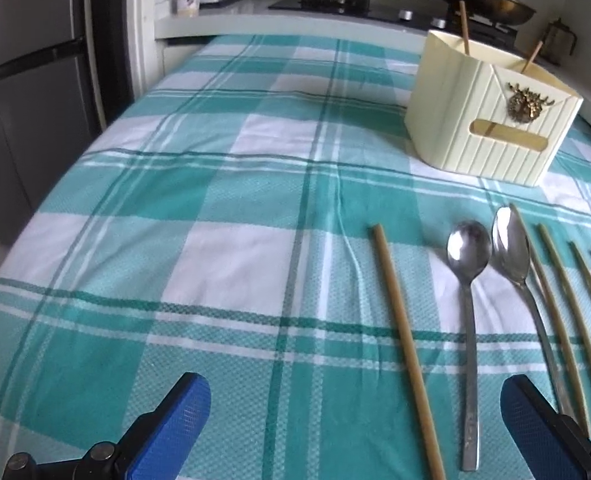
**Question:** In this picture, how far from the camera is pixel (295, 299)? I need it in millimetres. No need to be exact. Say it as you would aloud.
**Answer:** Two hundred twelve millimetres

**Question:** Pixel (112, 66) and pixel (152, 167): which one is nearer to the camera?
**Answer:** Pixel (152, 167)

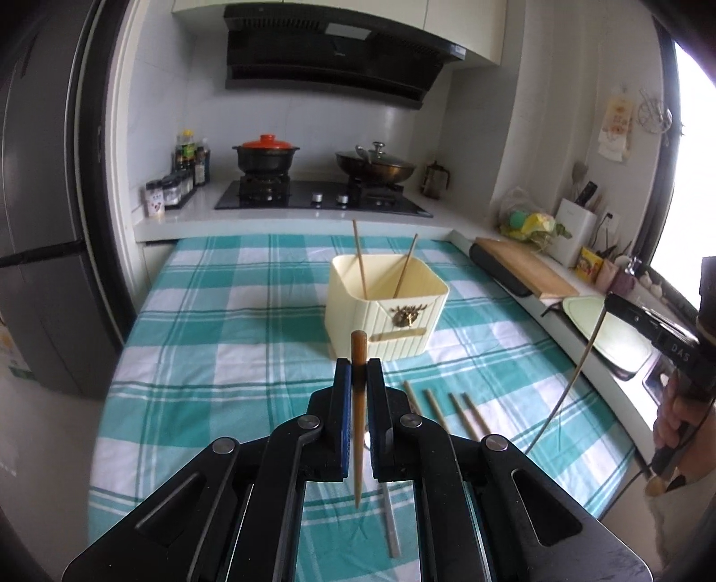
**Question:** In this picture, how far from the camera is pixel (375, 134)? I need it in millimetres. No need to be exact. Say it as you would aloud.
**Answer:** One thousand one hundred sixty-eight millimetres

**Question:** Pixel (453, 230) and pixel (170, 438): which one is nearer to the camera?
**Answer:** Pixel (170, 438)

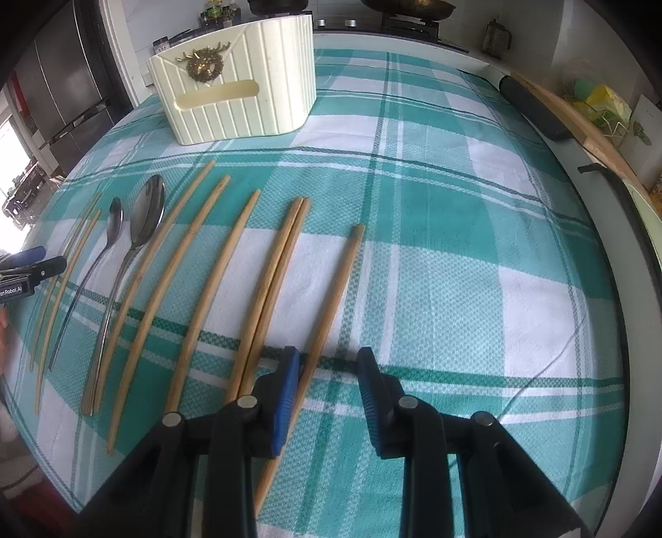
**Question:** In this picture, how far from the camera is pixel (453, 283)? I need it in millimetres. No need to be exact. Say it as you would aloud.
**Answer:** One hundred forty-three millimetres

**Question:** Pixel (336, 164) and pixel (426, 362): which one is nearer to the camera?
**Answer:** Pixel (426, 362)

